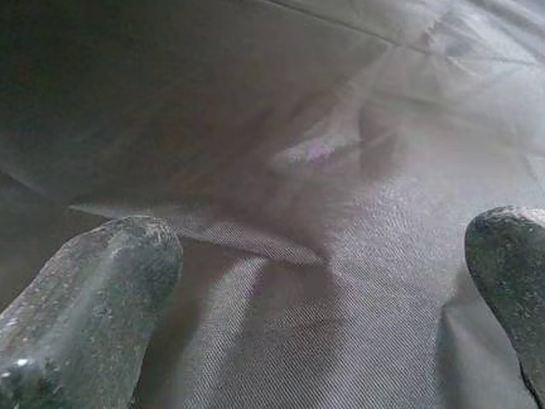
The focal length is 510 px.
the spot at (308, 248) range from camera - 134 millimetres
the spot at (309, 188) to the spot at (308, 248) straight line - 23 millimetres
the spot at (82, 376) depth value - 66 millimetres
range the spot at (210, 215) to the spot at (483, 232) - 78 millimetres
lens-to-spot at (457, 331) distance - 115 millimetres
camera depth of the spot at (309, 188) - 151 millimetres
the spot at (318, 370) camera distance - 108 millimetres
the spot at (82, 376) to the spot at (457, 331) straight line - 83 millimetres
